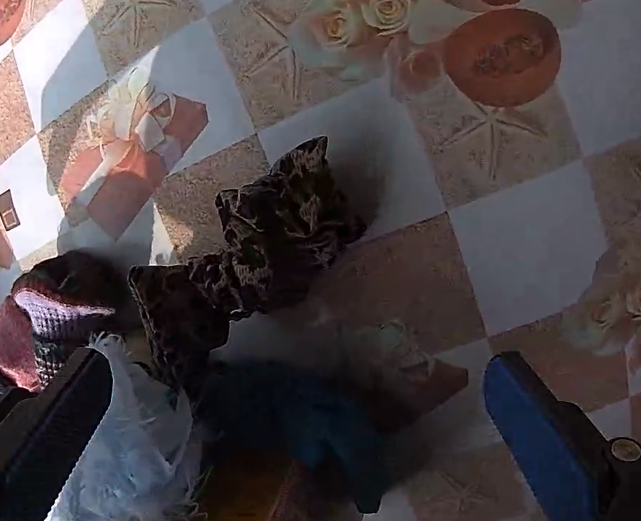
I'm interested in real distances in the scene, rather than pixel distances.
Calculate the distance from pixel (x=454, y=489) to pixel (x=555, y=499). approximately 17.1 centimetres
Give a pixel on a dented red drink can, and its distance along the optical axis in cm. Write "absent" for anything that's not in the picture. absent
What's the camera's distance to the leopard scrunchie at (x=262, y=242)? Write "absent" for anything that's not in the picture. approximately 15.1 centimetres
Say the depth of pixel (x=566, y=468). approximately 7.1 centimetres
